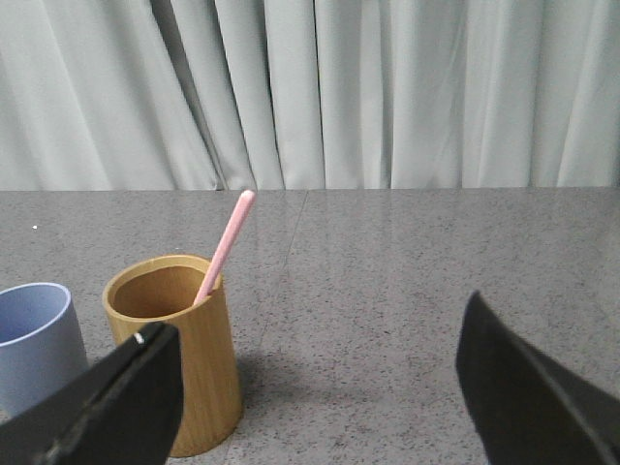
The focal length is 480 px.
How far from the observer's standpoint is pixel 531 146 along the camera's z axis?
737mm

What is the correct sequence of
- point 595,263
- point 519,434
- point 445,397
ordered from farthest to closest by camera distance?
point 595,263 > point 445,397 > point 519,434

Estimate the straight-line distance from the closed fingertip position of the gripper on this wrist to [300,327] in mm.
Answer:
378

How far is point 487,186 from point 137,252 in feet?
1.784

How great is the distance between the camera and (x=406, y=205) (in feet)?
2.394

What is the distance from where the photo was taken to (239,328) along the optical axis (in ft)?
1.612

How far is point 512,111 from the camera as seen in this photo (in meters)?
0.703

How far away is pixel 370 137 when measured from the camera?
76.5 centimetres

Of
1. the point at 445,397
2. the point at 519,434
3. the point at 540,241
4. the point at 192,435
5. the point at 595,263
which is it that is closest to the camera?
the point at 519,434

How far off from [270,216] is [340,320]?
0.884ft

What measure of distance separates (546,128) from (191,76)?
547mm

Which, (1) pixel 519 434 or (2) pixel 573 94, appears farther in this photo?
(2) pixel 573 94

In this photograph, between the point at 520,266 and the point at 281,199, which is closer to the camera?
the point at 520,266

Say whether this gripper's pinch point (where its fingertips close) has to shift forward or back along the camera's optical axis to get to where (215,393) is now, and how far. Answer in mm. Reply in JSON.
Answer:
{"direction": "forward", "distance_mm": 234}

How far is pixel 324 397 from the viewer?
405 millimetres

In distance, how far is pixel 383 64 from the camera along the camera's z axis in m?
0.720

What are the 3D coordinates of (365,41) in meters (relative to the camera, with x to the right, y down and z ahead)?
(0.087, -0.266, 0.708)

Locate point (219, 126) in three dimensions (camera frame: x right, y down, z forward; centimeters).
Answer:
(-14.1, -15.3, 76.9)

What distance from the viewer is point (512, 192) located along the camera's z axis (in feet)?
2.461

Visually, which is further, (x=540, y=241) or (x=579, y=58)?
(x=579, y=58)

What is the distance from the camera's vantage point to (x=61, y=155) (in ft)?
2.773

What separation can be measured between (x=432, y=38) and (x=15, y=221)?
27.36 inches

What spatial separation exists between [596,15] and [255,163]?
52.7cm

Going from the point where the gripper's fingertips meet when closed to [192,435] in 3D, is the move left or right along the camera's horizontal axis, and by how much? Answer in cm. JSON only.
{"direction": "left", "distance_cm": 8.8}

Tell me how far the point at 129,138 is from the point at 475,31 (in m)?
0.566

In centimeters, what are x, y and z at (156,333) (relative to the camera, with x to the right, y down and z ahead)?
(-3.3, 2.4, 10.4)

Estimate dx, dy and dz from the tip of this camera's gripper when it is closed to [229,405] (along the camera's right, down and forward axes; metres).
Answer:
(-0.063, 0.109, 0.251)
